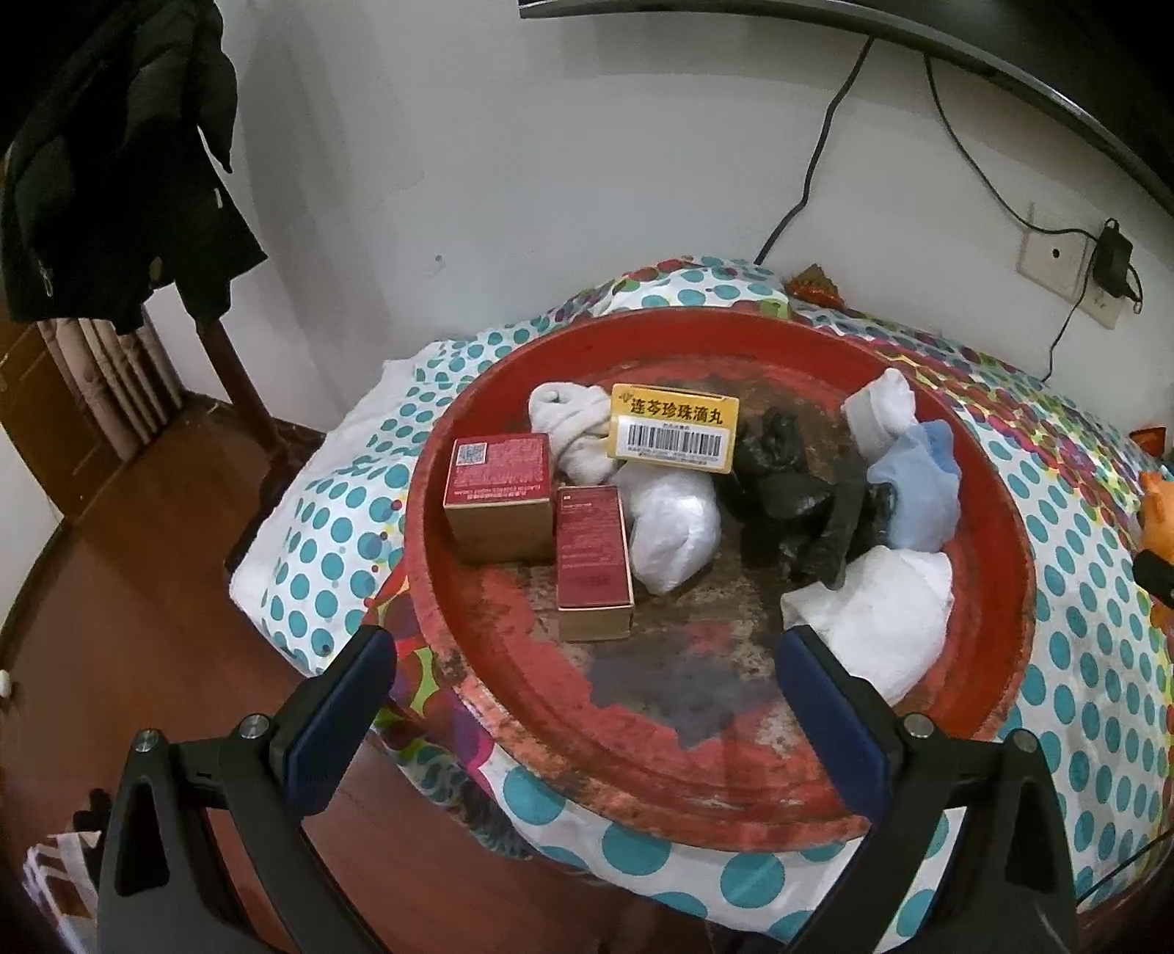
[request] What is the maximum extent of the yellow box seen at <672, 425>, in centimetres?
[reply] Roughly 5 centimetres.
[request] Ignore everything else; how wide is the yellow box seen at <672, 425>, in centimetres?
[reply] Roughly 3 centimetres.
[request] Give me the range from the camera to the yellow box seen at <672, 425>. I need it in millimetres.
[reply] Roughly 172 millimetres.
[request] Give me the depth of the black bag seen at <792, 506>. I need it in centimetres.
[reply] Roughly 16 centimetres.
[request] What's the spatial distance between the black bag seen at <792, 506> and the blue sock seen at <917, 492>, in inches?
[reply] Roughly 3 inches.
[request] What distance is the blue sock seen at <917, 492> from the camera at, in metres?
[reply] Roughly 0.16 metres.
